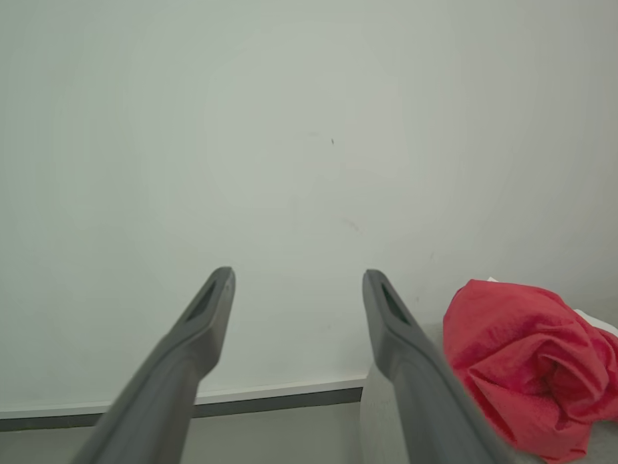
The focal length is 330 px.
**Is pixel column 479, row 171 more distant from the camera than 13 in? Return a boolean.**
True

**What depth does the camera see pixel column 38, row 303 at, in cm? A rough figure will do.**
67 cm

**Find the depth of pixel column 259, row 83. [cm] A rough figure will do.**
58 cm

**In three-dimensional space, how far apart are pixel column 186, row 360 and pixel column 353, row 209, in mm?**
584 mm

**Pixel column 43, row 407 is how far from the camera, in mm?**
743 mm

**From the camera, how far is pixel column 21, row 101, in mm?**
568 mm

